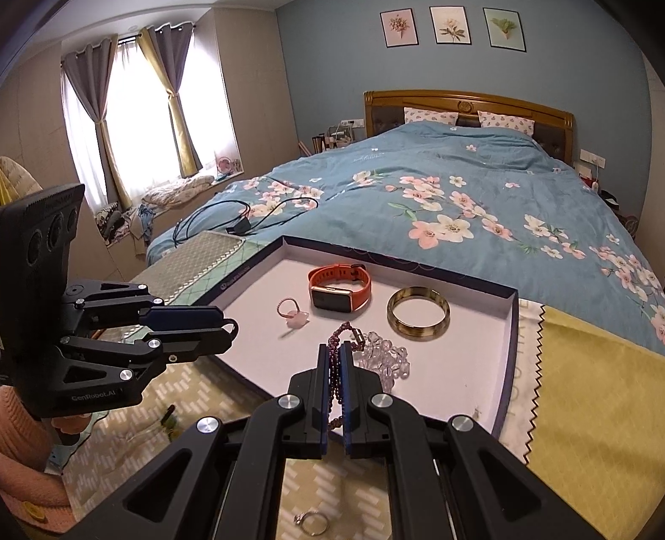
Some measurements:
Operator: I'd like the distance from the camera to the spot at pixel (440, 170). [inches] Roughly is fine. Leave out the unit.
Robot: 32
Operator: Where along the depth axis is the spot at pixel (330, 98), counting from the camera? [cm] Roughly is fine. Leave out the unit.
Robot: 224
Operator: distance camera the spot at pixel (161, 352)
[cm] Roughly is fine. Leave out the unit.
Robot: 12
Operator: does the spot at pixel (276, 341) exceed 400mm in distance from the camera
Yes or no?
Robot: No.
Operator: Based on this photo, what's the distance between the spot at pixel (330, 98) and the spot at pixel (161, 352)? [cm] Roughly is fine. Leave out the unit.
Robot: 279
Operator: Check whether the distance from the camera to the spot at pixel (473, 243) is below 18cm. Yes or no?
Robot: No.
